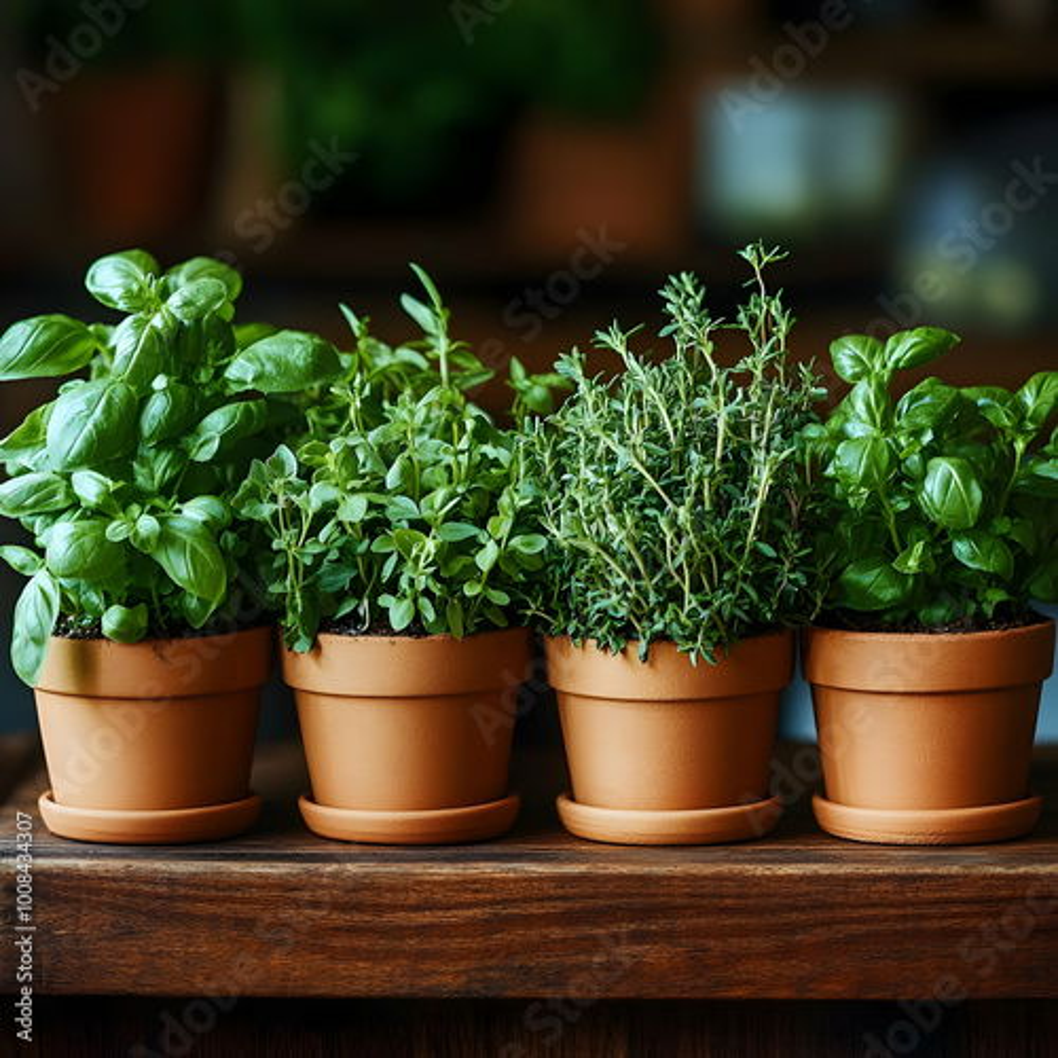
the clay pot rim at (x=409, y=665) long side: 4.3 inches
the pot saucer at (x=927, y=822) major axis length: 3.8 inches
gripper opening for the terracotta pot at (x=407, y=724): 4.1 inches
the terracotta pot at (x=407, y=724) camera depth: 38.2 inches
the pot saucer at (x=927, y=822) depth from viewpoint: 37.5 inches
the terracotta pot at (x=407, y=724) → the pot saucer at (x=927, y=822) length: 9.1 inches
